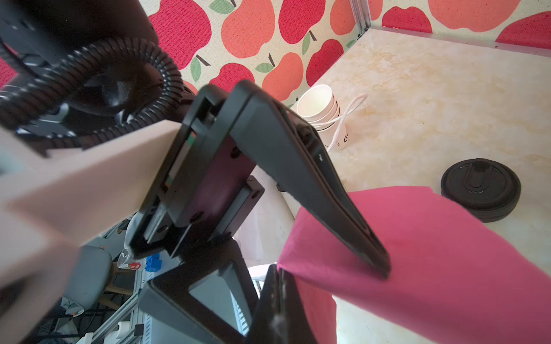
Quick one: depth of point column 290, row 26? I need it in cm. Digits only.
65.3
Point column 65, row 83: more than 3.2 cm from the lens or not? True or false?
True.
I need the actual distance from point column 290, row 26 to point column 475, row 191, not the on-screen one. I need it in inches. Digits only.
25.5
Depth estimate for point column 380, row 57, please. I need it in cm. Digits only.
59.8
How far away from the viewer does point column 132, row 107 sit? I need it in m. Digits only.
0.107
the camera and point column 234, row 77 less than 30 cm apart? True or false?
False.
